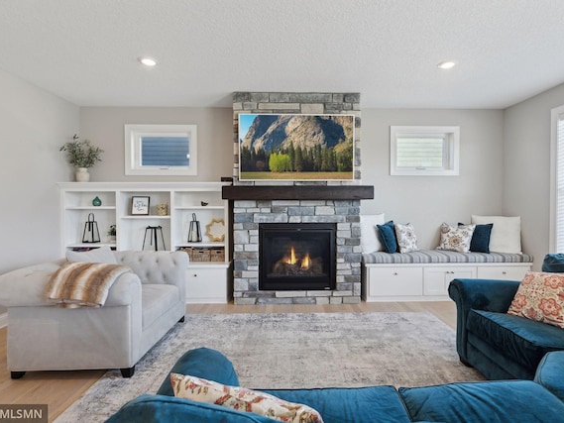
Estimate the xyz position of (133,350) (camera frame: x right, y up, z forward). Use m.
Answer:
(-1.04, -0.97, 2.22)

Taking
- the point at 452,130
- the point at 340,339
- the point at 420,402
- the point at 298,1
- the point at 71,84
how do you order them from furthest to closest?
the point at 452,130 → the point at 71,84 → the point at 340,339 → the point at 298,1 → the point at 420,402

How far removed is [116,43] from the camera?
8.70 feet

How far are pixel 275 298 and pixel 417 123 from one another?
124 inches

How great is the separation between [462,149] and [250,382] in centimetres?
416

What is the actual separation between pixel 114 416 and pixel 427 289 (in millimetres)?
3979

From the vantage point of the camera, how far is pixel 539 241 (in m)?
3.74

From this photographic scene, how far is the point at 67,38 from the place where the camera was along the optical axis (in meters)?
2.59

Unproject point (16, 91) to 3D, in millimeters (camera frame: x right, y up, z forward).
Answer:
(-2807, 1272, 3415)

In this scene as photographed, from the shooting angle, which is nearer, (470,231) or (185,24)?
(185,24)

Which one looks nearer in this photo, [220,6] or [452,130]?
[220,6]

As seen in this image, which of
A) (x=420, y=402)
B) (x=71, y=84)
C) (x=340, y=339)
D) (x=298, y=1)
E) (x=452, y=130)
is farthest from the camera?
(x=452, y=130)

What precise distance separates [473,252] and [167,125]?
4549 millimetres

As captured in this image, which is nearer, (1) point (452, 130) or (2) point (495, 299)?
(2) point (495, 299)

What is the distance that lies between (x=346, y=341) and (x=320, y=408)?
173 centimetres

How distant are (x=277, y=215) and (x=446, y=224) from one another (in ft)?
8.08

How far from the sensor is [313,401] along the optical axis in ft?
3.77

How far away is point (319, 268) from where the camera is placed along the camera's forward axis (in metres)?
3.95

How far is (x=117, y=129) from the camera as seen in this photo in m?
4.44

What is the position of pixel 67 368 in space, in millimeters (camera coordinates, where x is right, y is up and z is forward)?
(-1472, -1081, 2207)

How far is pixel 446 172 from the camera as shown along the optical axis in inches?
172

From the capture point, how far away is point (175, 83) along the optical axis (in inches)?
138

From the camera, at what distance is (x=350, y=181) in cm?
388
